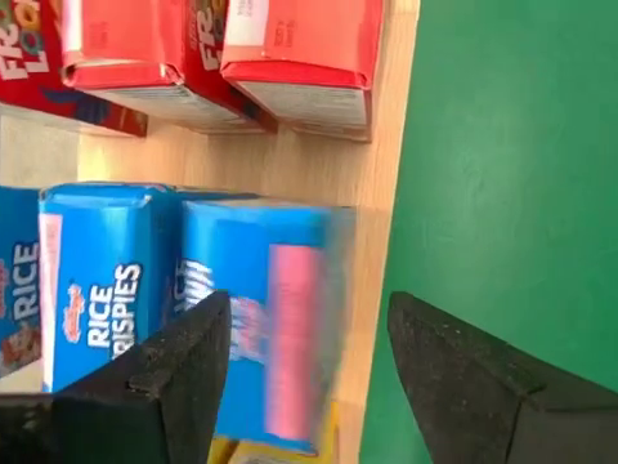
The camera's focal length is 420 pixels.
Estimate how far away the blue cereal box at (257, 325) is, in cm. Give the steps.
True size ~ 7.0 cm
Edge pixels: (246, 439), (271, 201)
Size in the image = sqrt((271 - 246)**2 + (439 - 201)**2) = 239 px
Distance from the camera = focal length * true size / size in the image = 420 * 7.0 / 239 = 12.3 cm
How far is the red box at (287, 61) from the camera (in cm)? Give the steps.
True size ~ 4.1 cm
Edge pixels: (223, 55), (374, 70)
Size in the image = sqrt((374 - 223)**2 + (70 - 55)**2) = 152 px
Distance from the camera = focal length * true size / size in the image = 420 * 4.1 / 152 = 11.3 cm
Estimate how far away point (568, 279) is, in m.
0.335
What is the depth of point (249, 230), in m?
0.116
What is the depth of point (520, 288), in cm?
34.4
